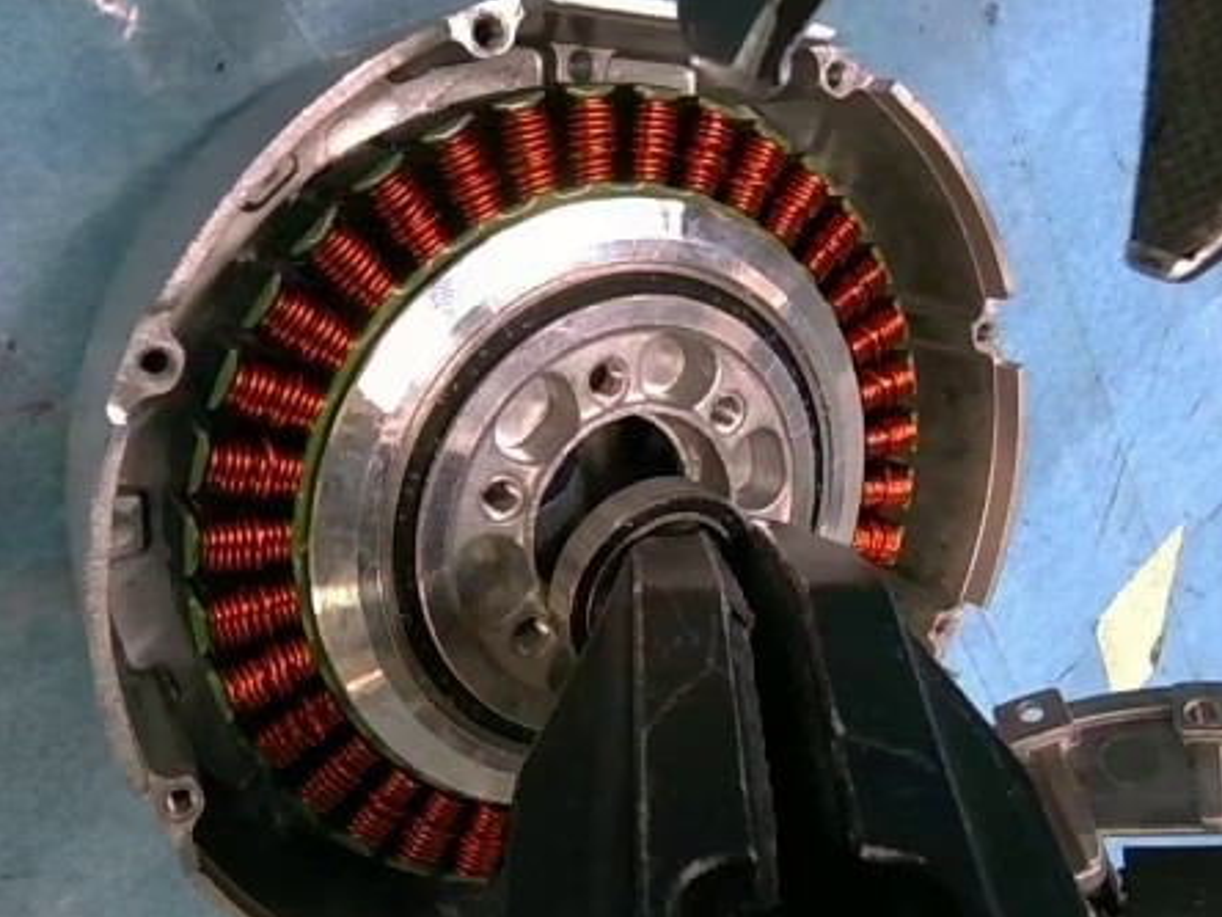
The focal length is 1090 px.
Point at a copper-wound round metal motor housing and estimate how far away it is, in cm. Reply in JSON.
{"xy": [491, 273], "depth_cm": 9.4}
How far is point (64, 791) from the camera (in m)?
0.109
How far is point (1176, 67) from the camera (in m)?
0.090
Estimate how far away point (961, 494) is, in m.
0.124
